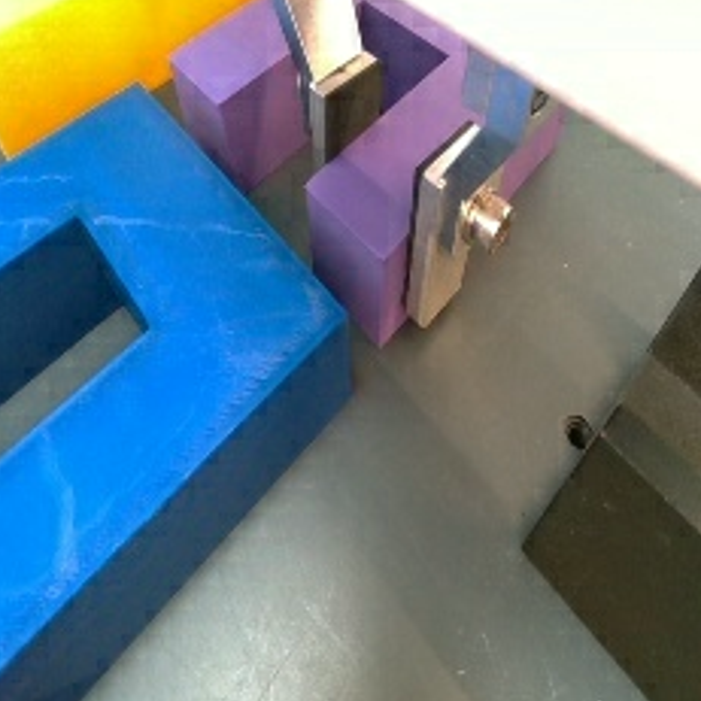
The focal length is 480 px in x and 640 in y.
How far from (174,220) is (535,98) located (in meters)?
0.091

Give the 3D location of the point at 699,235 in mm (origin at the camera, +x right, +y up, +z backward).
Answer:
(119, 30, -159)

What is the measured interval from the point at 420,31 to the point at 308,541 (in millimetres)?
152

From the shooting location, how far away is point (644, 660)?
0.096m

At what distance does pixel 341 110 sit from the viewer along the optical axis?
0.481 ft

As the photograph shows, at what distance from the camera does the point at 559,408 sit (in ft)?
0.436

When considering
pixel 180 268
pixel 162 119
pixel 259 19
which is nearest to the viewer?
pixel 180 268

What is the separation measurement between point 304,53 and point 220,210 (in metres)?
0.046

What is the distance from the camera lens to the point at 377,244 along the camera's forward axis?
0.136 m

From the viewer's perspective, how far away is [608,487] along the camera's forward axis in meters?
0.080

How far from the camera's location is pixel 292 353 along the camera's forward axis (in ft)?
0.350

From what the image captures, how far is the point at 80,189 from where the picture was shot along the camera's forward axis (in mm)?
132

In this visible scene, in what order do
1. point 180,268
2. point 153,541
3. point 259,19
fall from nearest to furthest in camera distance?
point 153,541 → point 180,268 → point 259,19

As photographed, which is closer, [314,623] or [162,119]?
[314,623]

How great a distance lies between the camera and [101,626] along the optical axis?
97mm

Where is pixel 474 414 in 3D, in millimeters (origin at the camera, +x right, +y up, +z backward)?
(35, -13, -133)

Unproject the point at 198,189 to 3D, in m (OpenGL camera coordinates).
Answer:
(-0.042, 0.033, -0.130)

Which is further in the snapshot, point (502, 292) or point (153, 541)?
point (502, 292)

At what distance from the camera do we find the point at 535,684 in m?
0.104

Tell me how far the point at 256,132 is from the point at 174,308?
0.069 metres

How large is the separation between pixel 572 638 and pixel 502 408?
0.046 m

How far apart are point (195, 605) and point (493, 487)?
7.7 centimetres
